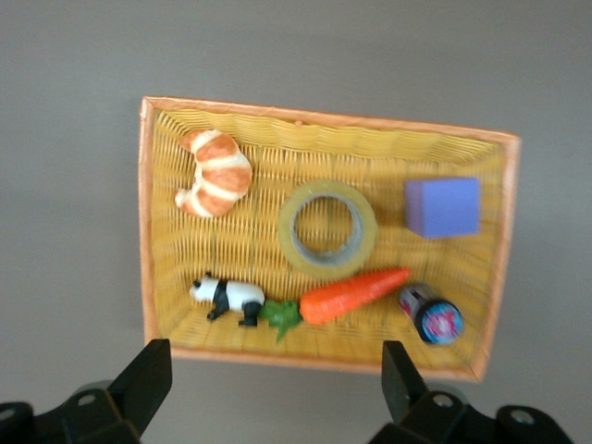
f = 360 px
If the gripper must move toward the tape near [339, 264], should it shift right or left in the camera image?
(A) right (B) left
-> A
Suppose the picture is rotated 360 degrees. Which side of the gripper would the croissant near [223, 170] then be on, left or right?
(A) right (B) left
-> B
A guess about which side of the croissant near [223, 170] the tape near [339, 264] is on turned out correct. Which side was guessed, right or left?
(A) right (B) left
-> A
